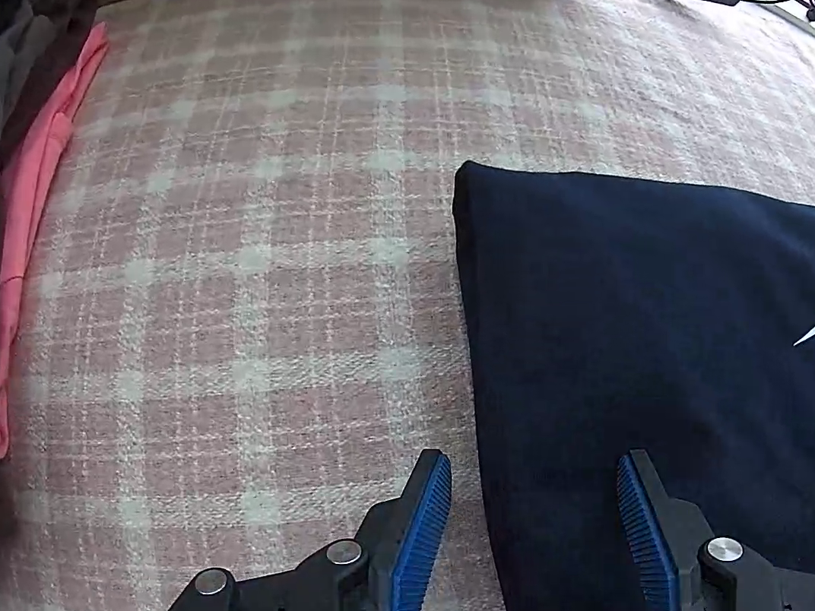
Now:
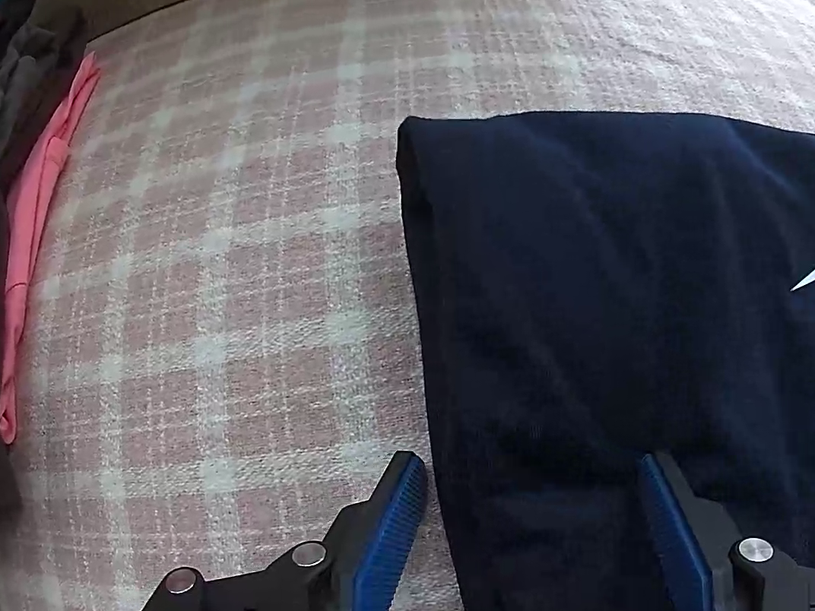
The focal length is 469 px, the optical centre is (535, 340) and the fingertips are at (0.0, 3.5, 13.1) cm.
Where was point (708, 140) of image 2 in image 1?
[724, 212]
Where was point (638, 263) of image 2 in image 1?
[663, 319]
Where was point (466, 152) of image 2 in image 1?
[520, 204]
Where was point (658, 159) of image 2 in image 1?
[682, 226]
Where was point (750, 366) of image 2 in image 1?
[751, 410]
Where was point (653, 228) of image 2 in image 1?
[676, 288]
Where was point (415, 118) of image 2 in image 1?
[471, 163]
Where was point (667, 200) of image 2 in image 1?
[689, 263]
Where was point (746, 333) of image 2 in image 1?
[750, 383]
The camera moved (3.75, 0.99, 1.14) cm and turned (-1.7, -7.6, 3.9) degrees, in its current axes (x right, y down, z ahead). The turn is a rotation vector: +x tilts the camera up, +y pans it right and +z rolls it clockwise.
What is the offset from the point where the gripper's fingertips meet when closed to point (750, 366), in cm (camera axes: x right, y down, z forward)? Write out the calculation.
Same point in image 1: (751, 410)
Lens distortion: too large to triangulate
Depth by eye: about 13.9 cm
Right of the camera: about 6.9 cm
Down from the camera: about 0.8 cm
Offset = (right, down, depth) - fingertips = (6.9, 0.8, 13.9) - (0.0, 3.5, 13.1) = (6.9, -2.7, 0.8) cm
Is that point where the fingertips would close? no
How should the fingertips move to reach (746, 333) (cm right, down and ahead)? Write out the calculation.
Same point in image 1: (750, 383)
Lens distortion: too large to triangulate
Depth by eye: about 14.1 cm
Right of the camera: about 6.8 cm
Down from the camera: about -0.2 cm
Offset = (right, down, depth) - fingertips = (6.8, -0.2, 14.1) - (0.0, 3.5, 13.1) = (6.8, -3.7, 1.0) cm
Is that point where the fingertips would close? no
